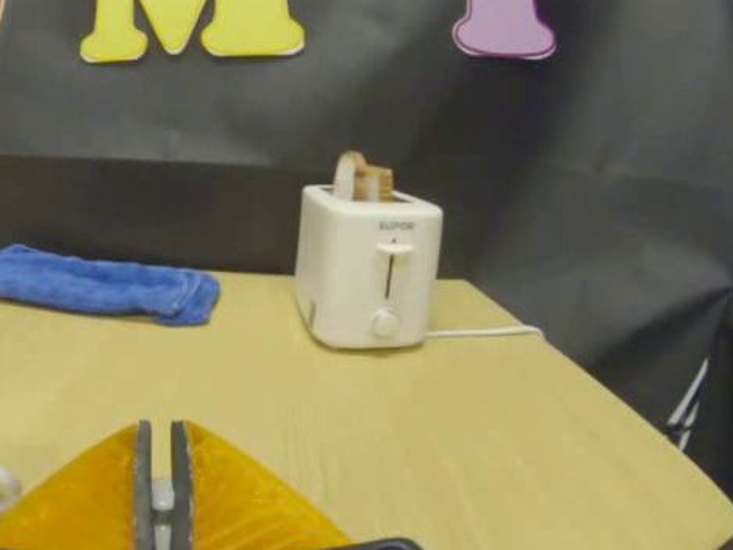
Question: How far away does pixel [311, 32] sit from the point where this was shot?
(a) 611mm
(b) 1339mm
(c) 905mm
(d) 413mm
Answer: (a) 611mm

Question: Please verify whether the lens is less than 900mm from the white toaster near [366, 261].
(a) Yes
(b) No
Answer: (a) Yes

Question: Estimate the true distance between the wooden table near [413, 442] and the white toaster near [366, 261].
(a) 807mm
(b) 510mm
(c) 204mm
(d) 322mm
Answer: (c) 204mm

